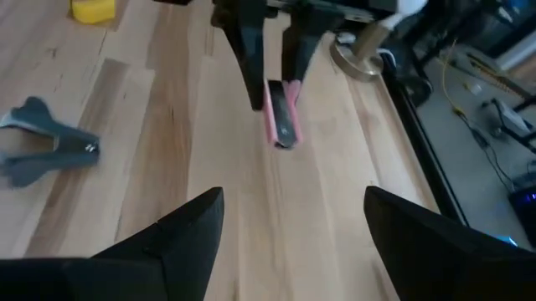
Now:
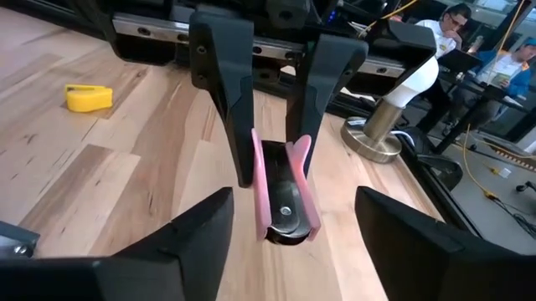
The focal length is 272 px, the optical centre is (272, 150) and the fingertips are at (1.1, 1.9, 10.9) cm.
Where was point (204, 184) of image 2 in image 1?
[213, 96]
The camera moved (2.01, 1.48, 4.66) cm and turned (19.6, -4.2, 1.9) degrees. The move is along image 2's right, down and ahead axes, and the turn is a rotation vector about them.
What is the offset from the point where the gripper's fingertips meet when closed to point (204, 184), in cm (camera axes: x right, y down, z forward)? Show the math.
In image 1: (213, 96)
Lens distortion: small
Corrected for the turn = (213, 96) rotated by (-19.6, 4.2, -1.9) degrees = (234, 192)
Disparity in x = 234 - 204 = 30 px
Pixels from centre = 234 - 272 = -38 px
Depth = (focal length * move right - pixels from centre * move ahead) / disparity = (272 * 2.01 - (-38) * 4.66) / 30 = (546.72 - (-177.08)) / 30 = 723.8 / 30 = 24.1 cm
Right of the camera = (x - centre x) * depth / focal length = (204 - 272) * 24.1 / 272 = -6.0 cm
Down from the camera = (y - centre y) * depth / focal length = (184 - 150) * 24.1 / 272 = 3.0 cm
From the fingertips = (right, down, depth) - fingertips = (-6.0, 3.0, 24.1) - (1.1, 1.9, 10.9) = (-7.1, 1.1, 13.2) cm
Between the fingers? no
